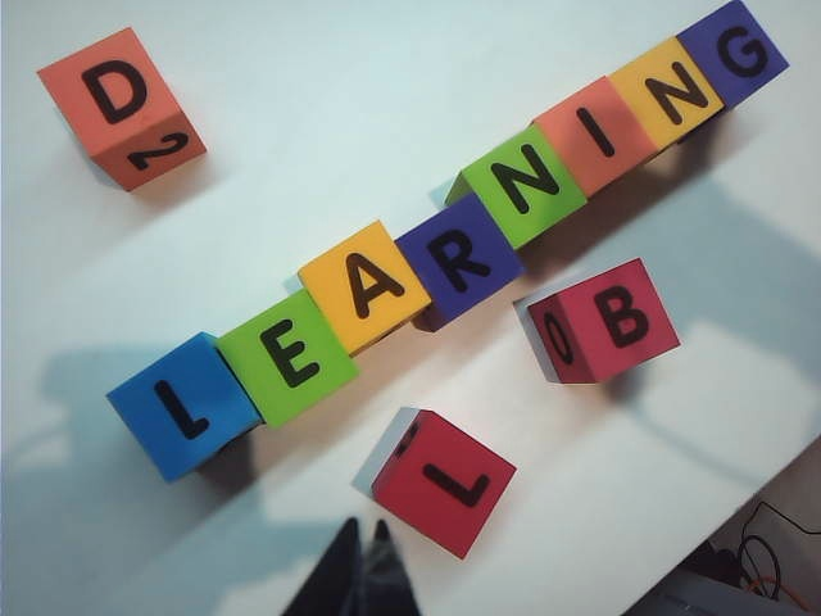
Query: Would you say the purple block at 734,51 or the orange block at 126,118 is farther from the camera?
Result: The purple block
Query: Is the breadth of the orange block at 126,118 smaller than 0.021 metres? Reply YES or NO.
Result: NO
